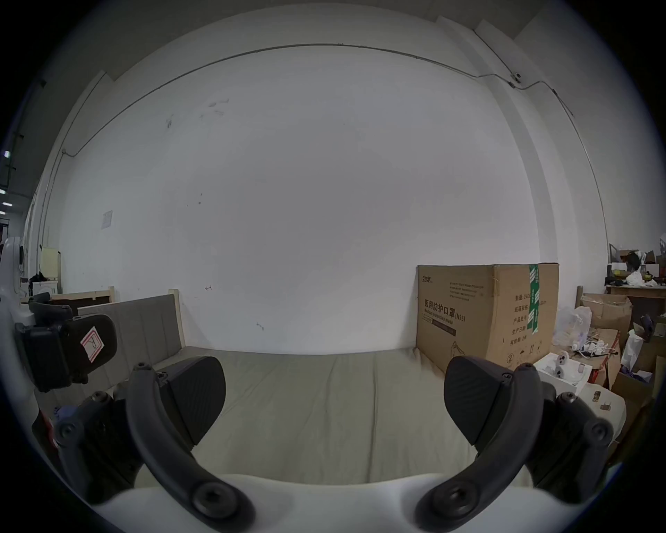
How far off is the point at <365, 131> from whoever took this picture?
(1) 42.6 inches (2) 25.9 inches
(1)
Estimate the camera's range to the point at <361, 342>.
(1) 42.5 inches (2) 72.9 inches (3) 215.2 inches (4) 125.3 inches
(1)
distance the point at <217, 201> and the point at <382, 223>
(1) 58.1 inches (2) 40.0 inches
(2)
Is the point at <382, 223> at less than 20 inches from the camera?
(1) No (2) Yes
(1)
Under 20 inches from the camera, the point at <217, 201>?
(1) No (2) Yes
(1)
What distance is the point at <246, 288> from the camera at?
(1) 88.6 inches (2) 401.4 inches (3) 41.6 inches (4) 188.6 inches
(3)
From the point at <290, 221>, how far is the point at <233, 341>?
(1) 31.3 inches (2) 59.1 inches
(1)
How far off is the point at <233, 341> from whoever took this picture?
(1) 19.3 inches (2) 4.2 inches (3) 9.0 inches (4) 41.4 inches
(4)
